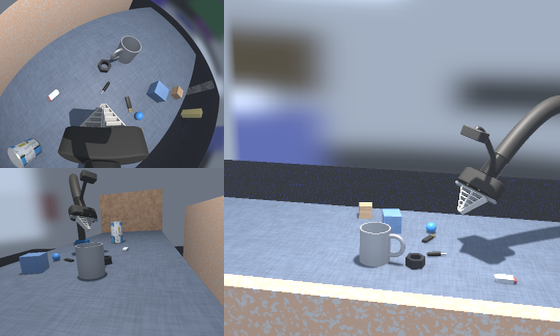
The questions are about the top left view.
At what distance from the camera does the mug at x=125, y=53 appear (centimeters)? 26.1
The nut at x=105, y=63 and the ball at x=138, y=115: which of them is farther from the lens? nut
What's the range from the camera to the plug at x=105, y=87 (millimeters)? 274
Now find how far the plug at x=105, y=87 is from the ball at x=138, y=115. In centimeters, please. 13.7
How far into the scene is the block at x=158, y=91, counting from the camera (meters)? 0.262
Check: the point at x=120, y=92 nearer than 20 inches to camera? Yep.
